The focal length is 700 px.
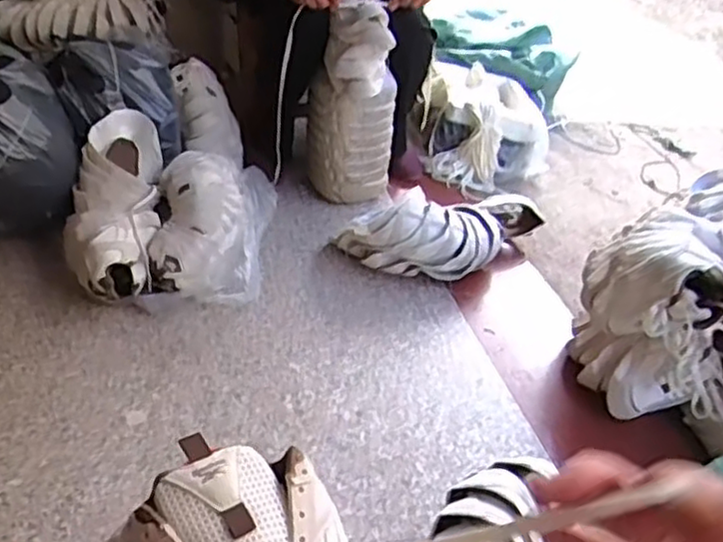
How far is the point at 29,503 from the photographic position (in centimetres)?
94.1

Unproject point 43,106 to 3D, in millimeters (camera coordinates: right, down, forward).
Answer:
(-620, -322, 1312)

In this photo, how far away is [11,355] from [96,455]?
281 millimetres

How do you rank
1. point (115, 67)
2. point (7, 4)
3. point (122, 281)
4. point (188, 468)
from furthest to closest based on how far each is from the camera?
point (7, 4) → point (115, 67) → point (122, 281) → point (188, 468)

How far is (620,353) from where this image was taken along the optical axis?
1.219m

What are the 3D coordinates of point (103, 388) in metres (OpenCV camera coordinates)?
(-0.424, 0.194, 1.118)

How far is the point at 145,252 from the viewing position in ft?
4.223

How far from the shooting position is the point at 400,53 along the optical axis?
1.584m

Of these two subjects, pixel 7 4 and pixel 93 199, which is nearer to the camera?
pixel 93 199

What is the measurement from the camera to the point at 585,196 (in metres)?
2.019

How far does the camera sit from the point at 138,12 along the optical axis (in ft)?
5.759

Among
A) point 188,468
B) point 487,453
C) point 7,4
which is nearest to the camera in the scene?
point 188,468

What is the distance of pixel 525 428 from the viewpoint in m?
1.184

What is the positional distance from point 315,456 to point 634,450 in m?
0.520

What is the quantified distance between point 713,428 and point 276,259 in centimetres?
83.6

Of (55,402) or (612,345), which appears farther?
(612,345)

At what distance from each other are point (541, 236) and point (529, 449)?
736 mm

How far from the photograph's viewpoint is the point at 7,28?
1.656 m

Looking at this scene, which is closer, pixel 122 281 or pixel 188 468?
pixel 188 468

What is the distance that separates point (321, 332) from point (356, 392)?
0.515 feet

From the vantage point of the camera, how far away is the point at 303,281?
1.409 meters

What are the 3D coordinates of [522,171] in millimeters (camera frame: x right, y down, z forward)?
(436, -273, 1967)

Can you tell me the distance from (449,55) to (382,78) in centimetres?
72.7
